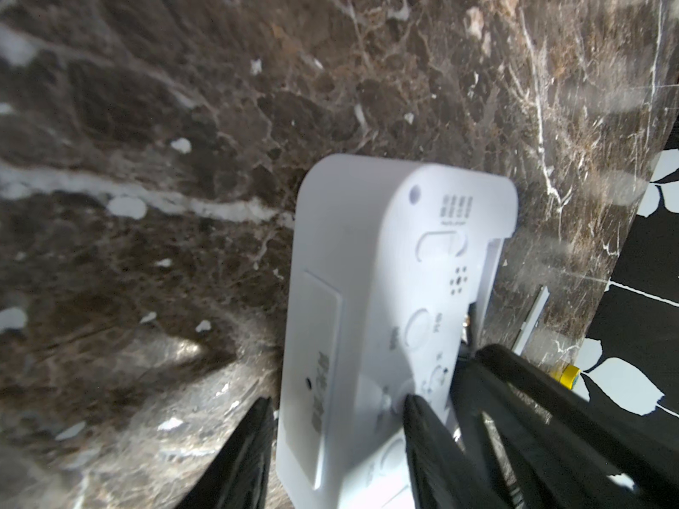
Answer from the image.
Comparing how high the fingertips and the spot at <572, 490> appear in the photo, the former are higher.
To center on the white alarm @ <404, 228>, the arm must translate right.
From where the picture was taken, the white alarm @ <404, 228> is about 71 millimetres away.
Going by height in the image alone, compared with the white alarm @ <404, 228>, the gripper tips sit lower.
